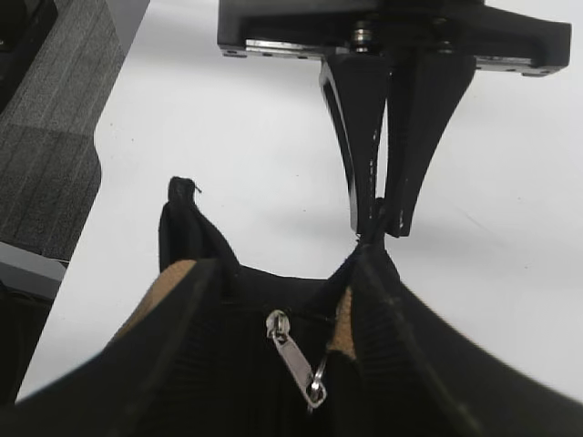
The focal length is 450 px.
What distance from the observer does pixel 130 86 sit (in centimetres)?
46.9

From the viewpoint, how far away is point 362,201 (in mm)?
168

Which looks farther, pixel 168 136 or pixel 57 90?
pixel 57 90

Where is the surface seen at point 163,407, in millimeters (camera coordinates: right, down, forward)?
(-19, 30, 67)

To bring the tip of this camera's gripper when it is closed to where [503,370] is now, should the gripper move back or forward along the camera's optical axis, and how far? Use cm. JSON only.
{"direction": "back", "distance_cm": 4.9}

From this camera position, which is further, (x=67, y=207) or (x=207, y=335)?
(x=67, y=207)

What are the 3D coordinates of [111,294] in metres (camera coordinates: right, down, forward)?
(-0.146, 0.074, 0.361)

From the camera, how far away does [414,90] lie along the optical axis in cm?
16.7

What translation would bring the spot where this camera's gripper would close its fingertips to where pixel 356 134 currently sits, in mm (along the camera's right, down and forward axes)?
(25, -51, 44)

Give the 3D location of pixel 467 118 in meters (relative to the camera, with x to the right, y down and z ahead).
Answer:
(0.180, -0.086, 0.463)

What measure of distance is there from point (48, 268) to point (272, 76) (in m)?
0.673

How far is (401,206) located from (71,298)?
30.0 centimetres

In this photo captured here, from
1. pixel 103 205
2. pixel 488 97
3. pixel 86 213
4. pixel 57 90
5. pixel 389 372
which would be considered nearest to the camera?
pixel 389 372

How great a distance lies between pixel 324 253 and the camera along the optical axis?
0.384 meters

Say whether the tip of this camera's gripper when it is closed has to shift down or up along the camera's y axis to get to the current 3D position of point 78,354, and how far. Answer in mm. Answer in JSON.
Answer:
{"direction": "down", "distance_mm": 89}

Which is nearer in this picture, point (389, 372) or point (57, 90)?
point (389, 372)

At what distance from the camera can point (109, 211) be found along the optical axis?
0.399 metres

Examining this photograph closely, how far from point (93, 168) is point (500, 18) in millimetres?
1557

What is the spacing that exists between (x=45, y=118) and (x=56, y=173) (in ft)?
0.873

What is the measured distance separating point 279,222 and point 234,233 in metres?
0.040

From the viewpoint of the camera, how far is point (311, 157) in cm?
43.3

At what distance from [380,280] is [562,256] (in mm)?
363

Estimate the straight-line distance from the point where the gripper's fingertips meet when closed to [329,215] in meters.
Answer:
0.284

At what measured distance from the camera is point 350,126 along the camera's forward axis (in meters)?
0.165

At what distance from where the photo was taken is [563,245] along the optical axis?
1.307 feet

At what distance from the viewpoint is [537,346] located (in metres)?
0.355

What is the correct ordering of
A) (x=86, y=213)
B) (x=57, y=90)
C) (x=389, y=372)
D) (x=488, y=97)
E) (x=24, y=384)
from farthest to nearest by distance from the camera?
1. (x=57, y=90)
2. (x=86, y=213)
3. (x=488, y=97)
4. (x=24, y=384)
5. (x=389, y=372)
